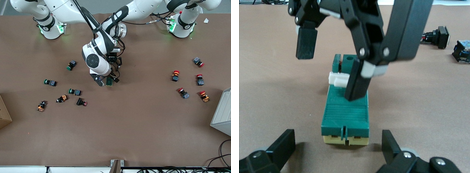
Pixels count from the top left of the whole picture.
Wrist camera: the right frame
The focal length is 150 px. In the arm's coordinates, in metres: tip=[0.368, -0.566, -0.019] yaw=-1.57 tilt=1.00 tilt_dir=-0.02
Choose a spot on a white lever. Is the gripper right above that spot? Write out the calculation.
White lever: pixel (338, 78)
Going straight down, the gripper lands at: (338, 138)
Error right in the picture ≈ 0.001 m
Error up in the picture ≈ 0.036 m
Picture right, in the arm's axes = (cos(yaw), sin(yaw)) = (cos(-1.57), sin(-1.57)) = (0.001, -1.000)
Picture up, in the arm's axes = (-sin(yaw), cos(yaw)) = (1.000, 0.001)
Move = error right × picture right + error up × picture up = 0.001 × (0.001, -1.000) + 0.036 × (1.000, 0.001) = (0.036, -0.001) m
Target = tip + move = (0.368, -0.566) + (0.036, -0.001) = (0.404, -0.567) m
Distance to move = √(0.036² + (-0.001)²) = 0.036 m
Lined up (within 0.02 m)? 0.036 ≥ 0.02, so no
